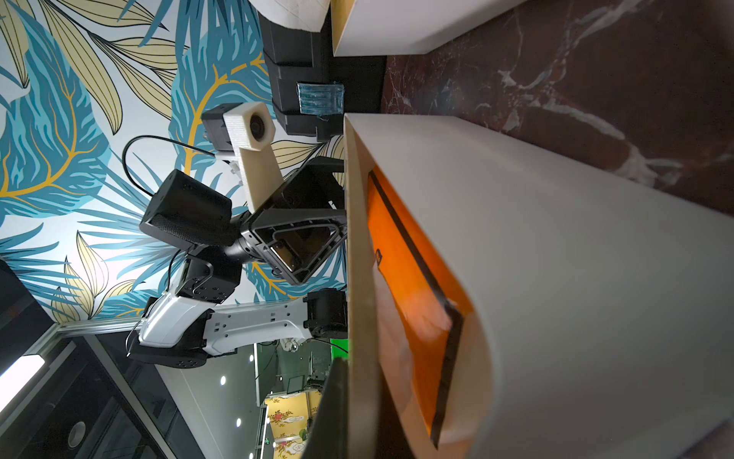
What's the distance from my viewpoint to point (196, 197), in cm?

The range from the camera to point (196, 197) is 25.3 centimeters.

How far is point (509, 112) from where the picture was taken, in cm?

Along the camera's viewing axis, point (509, 112) is 16.0 centimeters out.

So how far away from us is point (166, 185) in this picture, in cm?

In this image, the depth of point (166, 185) is roughly 24.6 centimeters.

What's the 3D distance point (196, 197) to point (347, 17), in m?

The estimated distance from point (347, 17) to point (196, 197) is 0.205 meters.

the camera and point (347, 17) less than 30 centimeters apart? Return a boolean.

True

